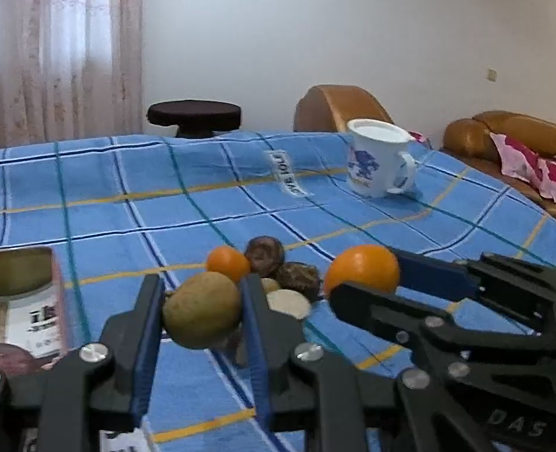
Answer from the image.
Distance of the greenish-brown round fruit at [201, 313] from camera < 6 inches? Reply YES or NO.
=> YES
How far are the white mug at [379, 158] and the dark stool at [195, 117] from each other (inches)? Round it.
=> About 68 inches
How long would a straight line from the greenish-brown round fruit at [201, 313] to the surface at [151, 44] be (inches)? Round it.
=> About 106 inches
The dark stool at [195, 117] — depth (inches)? Round it.
=> About 79 inches
How far does the white mug at [379, 158] lie from the point of view of this shot (inches)? Round it.
=> About 19 inches
I need to know if the surface at [174, 122] is closer than 33 inches to the camera. Reply YES or NO.
=> NO
The surface at [270, 218] or the surface at [404, 383], farther from camera?
=> The surface at [270, 218]
